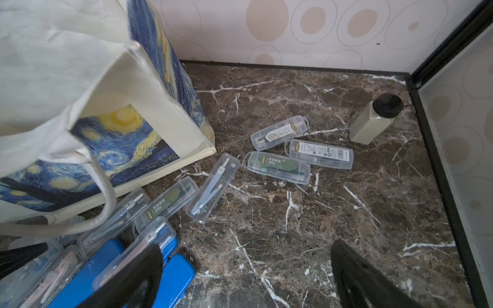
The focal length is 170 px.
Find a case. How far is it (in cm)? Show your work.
Pixel: (199, 209)
Opposite edges: (204, 182), (222, 194)
Size in the image = √((222 − 204)² + (194 − 182)²) = 22 px
Physical size ≈ 4.4 cm
Distance from the camera = focal length × physical size ÷ size in the image = 170 × 4.4 ÷ 22 = 34.0 cm
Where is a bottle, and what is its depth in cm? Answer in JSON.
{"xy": [380, 111], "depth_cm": 29.7}
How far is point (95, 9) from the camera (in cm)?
19.0
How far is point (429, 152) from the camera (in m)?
0.379
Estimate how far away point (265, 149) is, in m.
0.380
